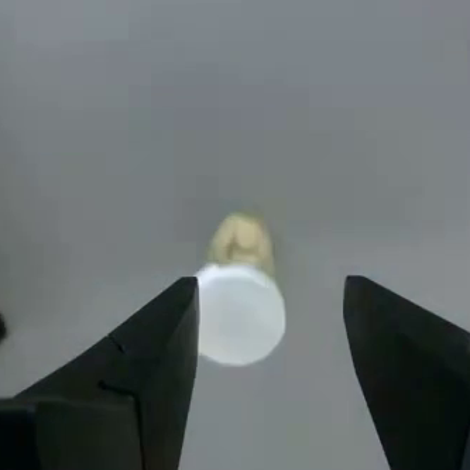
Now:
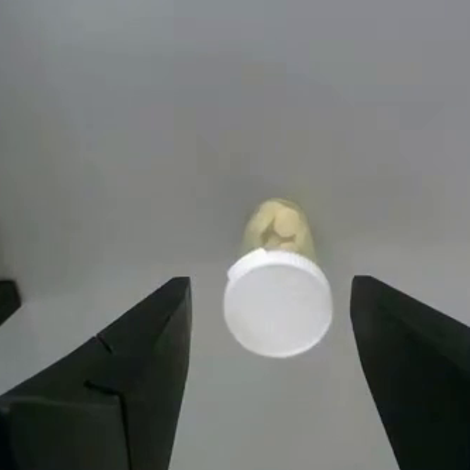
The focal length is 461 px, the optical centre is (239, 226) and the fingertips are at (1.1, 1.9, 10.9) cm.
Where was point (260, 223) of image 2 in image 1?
[223, 237]
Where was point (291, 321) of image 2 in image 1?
[249, 331]
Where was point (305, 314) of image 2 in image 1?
[261, 324]
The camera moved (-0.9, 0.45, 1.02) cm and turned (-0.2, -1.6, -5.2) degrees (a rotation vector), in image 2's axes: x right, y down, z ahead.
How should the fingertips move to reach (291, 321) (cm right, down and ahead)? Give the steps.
Match in image 1: (249, 331)
Lens distortion: small
Corrected for the turn = (249, 331) rotated by (0.2, 1.6, 5.2) degrees = (252, 330)
Shift in x = 252 − 291 = -39 px
Pixels from centre = 252 − 239 = 13 px
Depth = (focal length × move right − pixels from centre × move ahead) / shift = (461 × (-0.9) − 13 × 1.02) / (-39) = (-414.9 − 13.26) / (-39) = -428.16 / (-39) = 11.0 cm
Right of the camera = (x − centre x) × depth / focal length = (291 − 239) × 11.0 / 461 = 1.2 cm
Down from the camera = (y − centre y) × depth / focal length = (321 − 226) × 11.0 / 461 = 2.3 cm
From the fingertips = (right, down, depth) − fingertips = (1.2, 2.3, 11.0) − (1.1, 1.9, 10.9) = (0.1, 0.4, 0.1) cm
Would the fingertips close on that exact spot? yes
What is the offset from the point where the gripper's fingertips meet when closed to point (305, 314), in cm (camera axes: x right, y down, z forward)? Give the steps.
Match in image 1: (261, 324)
Lens distortion: small
Corrected for the turn = (261, 324) rotated by (0.2, 1.6, 5.2) degrees = (265, 325)
Shift in x = 265 − 305 = -40 px
Pixels from centre = 265 − 239 = 26 px
Depth = (focal length × move right − pixels from centre × move ahead) / shift = (461 × (-0.9) − 26 × 1.02) / (-40) = (-414.9 − 26.52) / (-40) = -441.42 / (-40) = 11.0 cm
Right of the camera = (x − centre x) × depth / focal length = (305 − 239) × 11.0 / 461 = 1.6 cm
Down from the camera = (y − centre y) × depth / focal length = (314 − 226) × 11.0 / 461 = 2.1 cm
From the fingertips = (right, down, depth) − fingertips = (1.6, 2.1, 11.0) − (1.1, 1.9, 10.9) = (0.5, 0.2, 0.1) cm
Would the fingertips close on that exact spot? yes
